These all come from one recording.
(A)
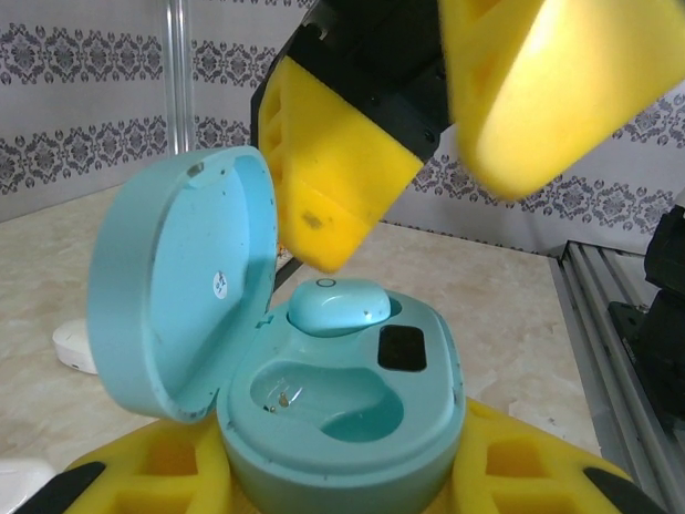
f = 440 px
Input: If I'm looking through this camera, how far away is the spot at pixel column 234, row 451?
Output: 63 millimetres
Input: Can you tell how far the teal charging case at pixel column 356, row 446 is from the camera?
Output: 59 millimetres
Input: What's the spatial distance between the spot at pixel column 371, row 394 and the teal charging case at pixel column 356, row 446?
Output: 15 millimetres
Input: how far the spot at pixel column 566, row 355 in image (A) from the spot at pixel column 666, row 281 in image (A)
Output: 109 millimetres
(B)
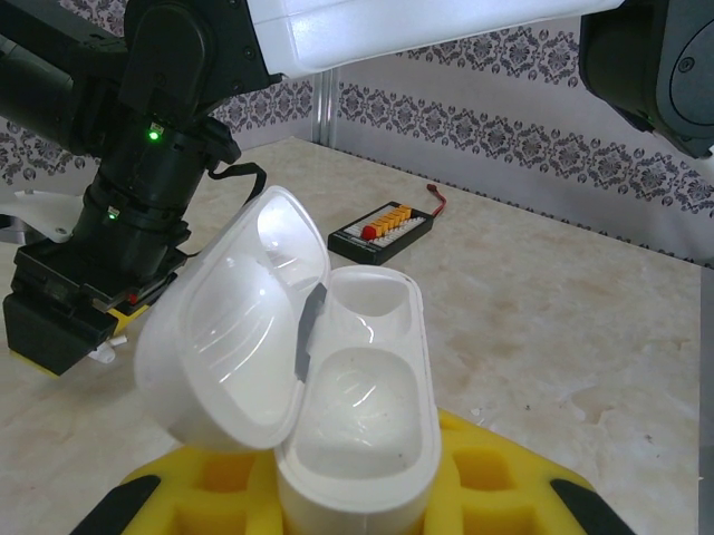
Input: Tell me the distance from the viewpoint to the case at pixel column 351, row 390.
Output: 66 millimetres
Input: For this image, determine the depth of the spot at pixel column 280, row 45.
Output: 210 millimetres
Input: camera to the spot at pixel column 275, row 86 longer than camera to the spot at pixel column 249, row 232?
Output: yes
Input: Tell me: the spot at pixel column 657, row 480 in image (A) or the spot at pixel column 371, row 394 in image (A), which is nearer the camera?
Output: the spot at pixel column 371, row 394 in image (A)
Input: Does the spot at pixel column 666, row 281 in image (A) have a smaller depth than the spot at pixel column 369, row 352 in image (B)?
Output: no
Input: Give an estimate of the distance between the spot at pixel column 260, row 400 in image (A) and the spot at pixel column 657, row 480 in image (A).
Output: 356 millimetres
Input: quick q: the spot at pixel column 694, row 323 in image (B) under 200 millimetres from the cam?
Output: no
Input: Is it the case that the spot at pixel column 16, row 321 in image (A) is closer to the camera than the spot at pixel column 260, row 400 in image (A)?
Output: no
